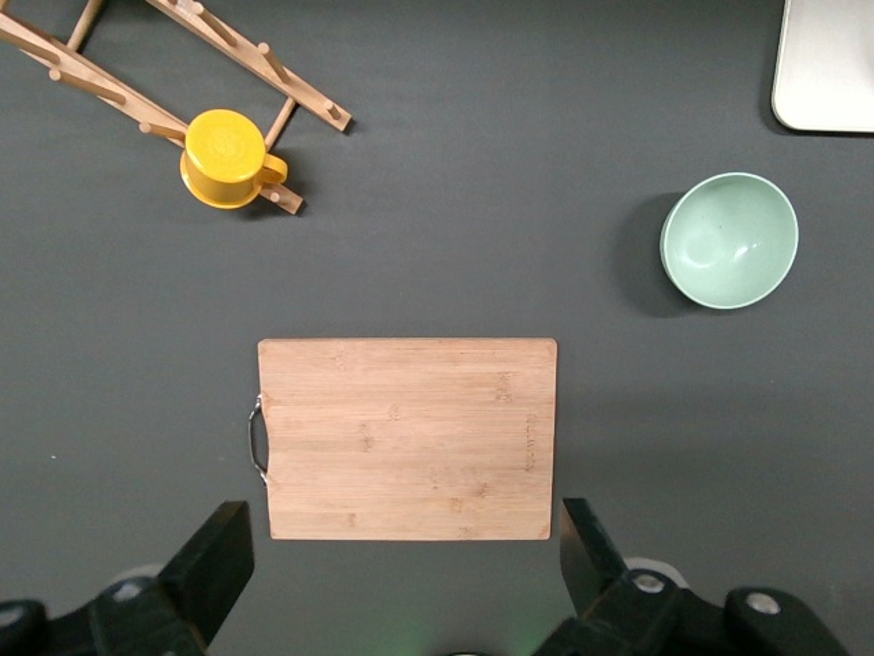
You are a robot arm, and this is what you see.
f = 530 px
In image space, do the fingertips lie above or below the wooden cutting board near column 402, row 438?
Below.
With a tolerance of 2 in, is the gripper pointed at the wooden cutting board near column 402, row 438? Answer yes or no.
No.
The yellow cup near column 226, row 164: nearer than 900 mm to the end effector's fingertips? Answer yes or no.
Yes.
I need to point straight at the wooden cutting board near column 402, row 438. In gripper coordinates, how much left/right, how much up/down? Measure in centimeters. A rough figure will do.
left 4 and down 10
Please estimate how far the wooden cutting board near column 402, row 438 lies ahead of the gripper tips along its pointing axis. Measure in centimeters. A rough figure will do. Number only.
43
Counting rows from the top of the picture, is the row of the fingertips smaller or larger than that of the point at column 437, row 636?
Smaller.
